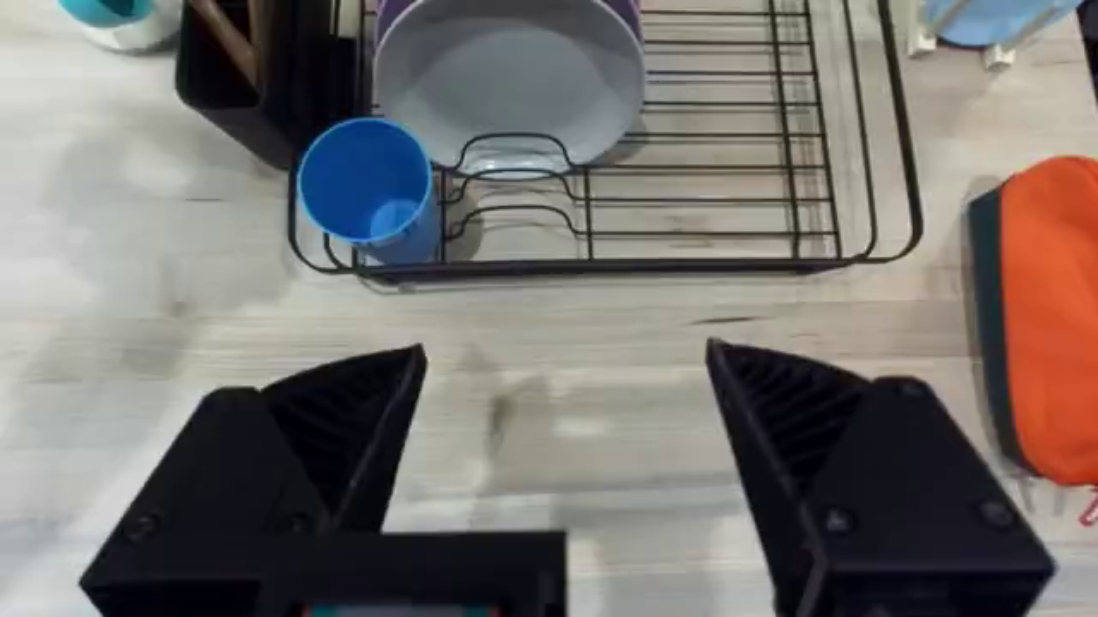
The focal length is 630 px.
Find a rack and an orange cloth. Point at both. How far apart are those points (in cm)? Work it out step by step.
Rack: pixel (733, 187), depth ≈ 49.6 cm
Orange cloth: pixel (1050, 196), depth ≈ 44.1 cm
Gap in the image plane ≈ 20.9 cm
Depth gap = 49.6 - 44.1 = 5.5 cm
Straight-line distance = √(gap in the image plane² + depth gap²) = √(20.9² + 5.5²) = 21.6 cm
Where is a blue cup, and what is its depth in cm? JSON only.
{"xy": [364, 172], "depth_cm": 41.2}
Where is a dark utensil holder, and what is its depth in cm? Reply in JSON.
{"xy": [268, 119], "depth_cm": 37.1}
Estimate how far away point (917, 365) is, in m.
0.475
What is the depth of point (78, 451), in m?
0.434
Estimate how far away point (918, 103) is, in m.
0.523
